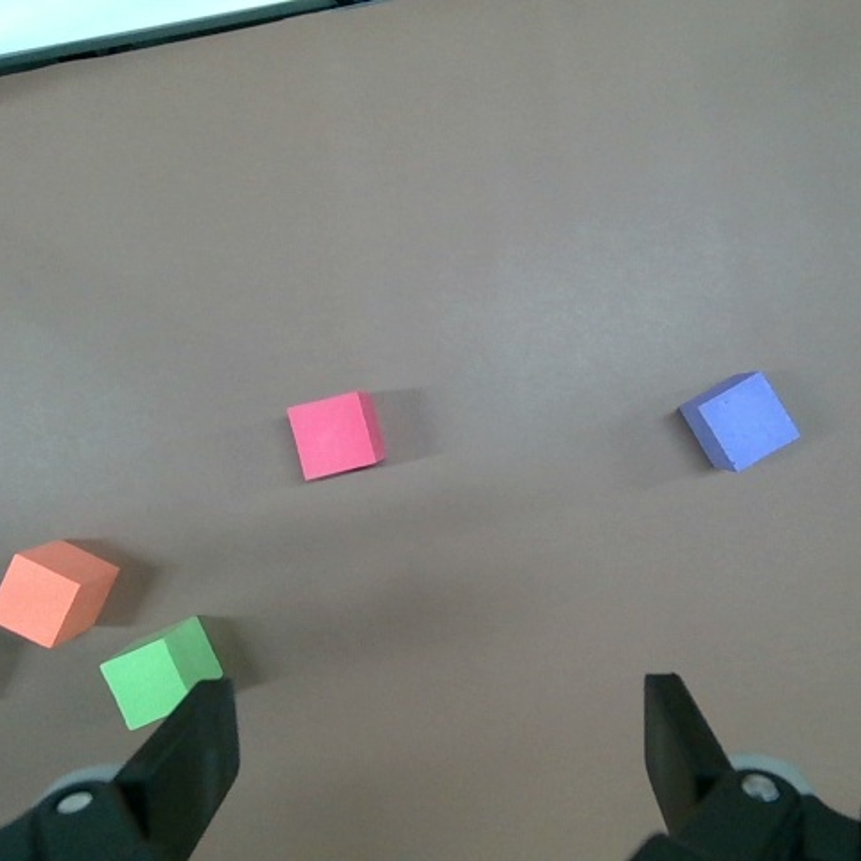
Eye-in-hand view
If this photo were rotated 90 degrees counterclockwise, would the purple cube at x=741, y=422 be below or above the red block at x=338, y=438?
a. below
b. above
Answer:
b
Starting at the purple cube at x=741, y=422 in the picture, which direction, left or right, leads horizontally to the red block at x=338, y=438?
a. left
b. right
Answer:
a
